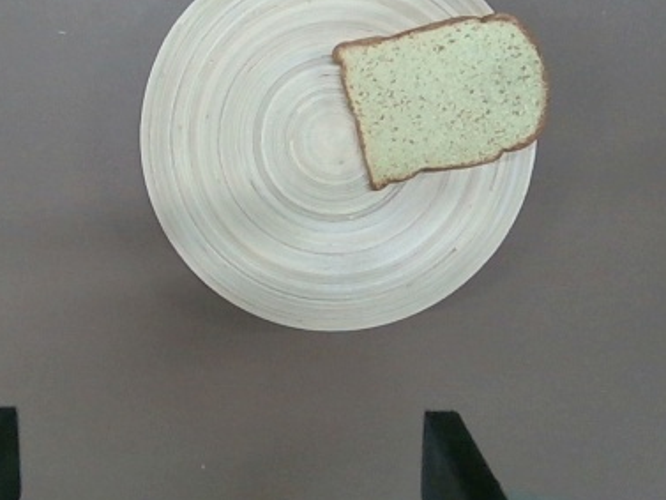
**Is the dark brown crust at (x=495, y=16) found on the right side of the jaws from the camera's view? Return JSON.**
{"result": true}

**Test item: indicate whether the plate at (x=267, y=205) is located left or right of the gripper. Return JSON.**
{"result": "right"}

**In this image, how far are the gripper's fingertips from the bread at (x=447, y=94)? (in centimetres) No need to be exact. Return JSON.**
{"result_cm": 38}

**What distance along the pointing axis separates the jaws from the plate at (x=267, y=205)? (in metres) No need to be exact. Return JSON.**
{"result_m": 0.38}

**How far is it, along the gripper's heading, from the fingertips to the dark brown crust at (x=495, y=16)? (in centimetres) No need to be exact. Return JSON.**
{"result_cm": 33}

